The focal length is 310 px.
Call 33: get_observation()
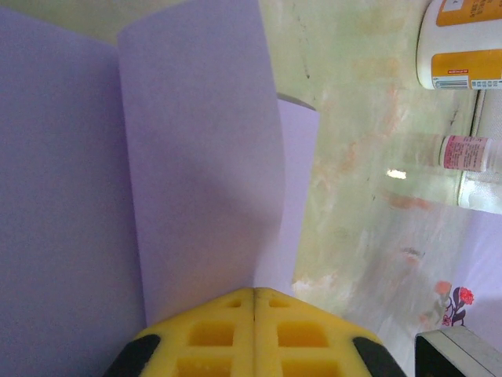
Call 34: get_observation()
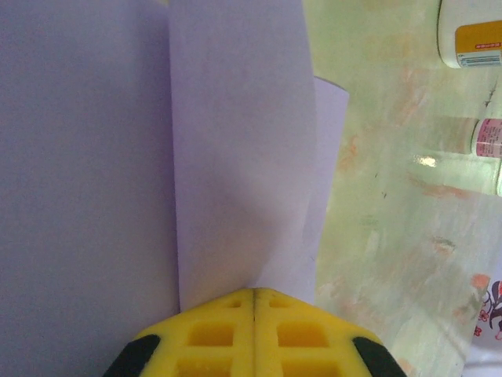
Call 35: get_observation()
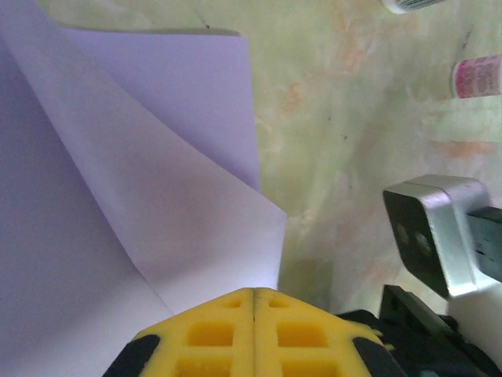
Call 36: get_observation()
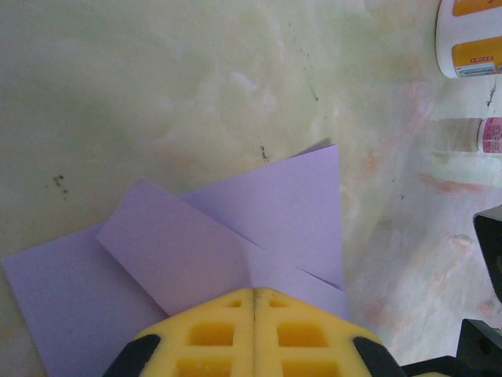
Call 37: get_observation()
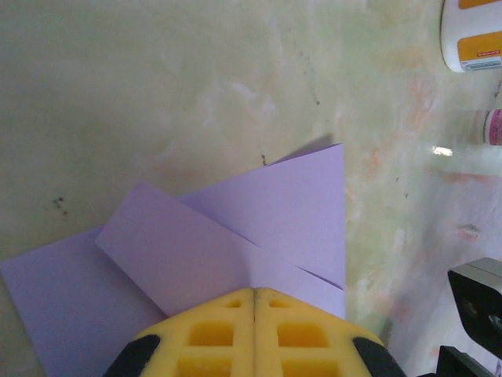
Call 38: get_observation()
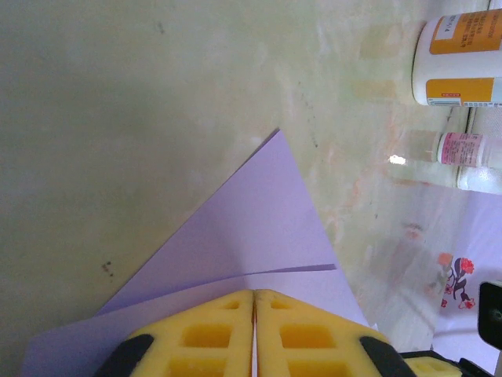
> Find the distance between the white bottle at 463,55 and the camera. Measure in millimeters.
160 mm
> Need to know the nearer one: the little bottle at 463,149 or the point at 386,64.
The point at 386,64
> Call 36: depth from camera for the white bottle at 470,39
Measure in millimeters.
154 mm
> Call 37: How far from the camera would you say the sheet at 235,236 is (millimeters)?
86 mm
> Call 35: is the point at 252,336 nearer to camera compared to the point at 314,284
Yep
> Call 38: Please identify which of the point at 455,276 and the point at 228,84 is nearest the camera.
The point at 228,84
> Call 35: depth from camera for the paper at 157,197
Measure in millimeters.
101 mm
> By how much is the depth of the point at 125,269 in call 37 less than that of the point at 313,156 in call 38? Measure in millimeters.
46 mm
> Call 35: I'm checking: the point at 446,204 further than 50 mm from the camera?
Yep
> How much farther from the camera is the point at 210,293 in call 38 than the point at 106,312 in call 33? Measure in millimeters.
23 mm
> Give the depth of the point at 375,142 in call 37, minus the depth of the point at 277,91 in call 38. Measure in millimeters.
42 mm
